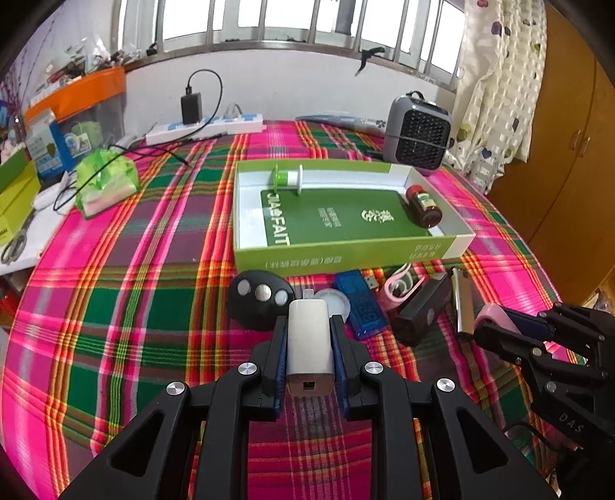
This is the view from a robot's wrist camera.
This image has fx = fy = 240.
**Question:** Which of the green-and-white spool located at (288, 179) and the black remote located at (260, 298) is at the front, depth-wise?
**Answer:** It looks like the black remote is nearer.

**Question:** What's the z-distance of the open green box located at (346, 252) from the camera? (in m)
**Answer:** About 0.176 meters from the camera.

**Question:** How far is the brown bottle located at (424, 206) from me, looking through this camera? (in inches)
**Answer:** About 9.4 inches.

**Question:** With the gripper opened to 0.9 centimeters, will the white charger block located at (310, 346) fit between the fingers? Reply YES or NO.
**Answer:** NO

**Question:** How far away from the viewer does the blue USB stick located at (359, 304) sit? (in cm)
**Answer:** 16.1 centimeters from the camera.

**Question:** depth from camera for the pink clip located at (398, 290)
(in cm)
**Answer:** Looks like 18.0 centimeters.

